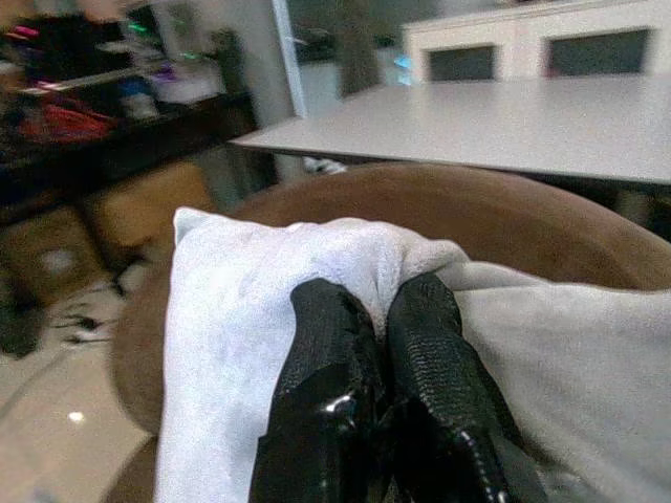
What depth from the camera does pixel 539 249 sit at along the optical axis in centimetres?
51.7

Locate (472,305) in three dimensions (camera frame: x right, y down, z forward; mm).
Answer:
(32, 13, 100)

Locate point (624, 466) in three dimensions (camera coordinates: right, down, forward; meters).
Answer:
(0.053, 0.040, 0.078)

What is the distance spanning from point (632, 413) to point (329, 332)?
6.0 centimetres

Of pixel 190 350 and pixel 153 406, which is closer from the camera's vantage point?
pixel 190 350

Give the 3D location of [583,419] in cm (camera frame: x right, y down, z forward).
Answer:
(4.8, 3.3, 8.2)

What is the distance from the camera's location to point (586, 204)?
1.748ft

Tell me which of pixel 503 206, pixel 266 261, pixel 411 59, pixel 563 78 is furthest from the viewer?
pixel 411 59

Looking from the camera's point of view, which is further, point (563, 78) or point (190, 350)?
point (563, 78)

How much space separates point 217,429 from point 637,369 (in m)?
0.095

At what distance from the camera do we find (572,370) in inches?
3.35

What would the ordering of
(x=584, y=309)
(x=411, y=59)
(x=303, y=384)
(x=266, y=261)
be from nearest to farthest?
(x=303, y=384)
(x=584, y=309)
(x=266, y=261)
(x=411, y=59)

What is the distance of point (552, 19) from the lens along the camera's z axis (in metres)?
1.042

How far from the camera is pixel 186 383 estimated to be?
0.386ft

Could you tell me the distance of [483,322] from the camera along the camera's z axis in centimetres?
9.7

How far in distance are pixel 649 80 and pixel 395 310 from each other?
112.4 cm

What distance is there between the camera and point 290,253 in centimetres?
10.8

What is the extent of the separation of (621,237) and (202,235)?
490 millimetres

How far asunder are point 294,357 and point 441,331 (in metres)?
0.025

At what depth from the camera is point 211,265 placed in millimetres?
138

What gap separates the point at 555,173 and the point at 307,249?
0.595 m

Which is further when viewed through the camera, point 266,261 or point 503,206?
point 503,206

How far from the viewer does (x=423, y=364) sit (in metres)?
0.065
